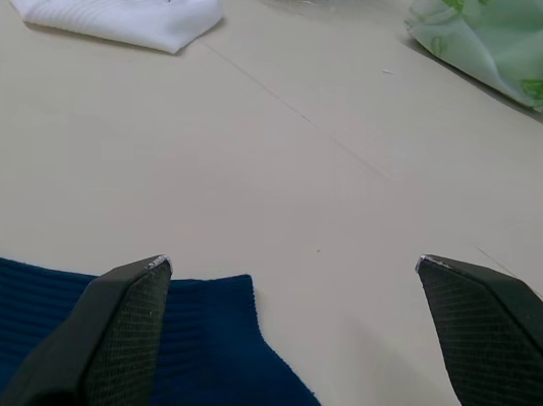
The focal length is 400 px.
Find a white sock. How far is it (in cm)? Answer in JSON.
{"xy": [136, 14], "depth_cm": 26.2}
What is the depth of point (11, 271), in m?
0.136
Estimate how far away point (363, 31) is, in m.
0.353
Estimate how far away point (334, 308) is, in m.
0.155
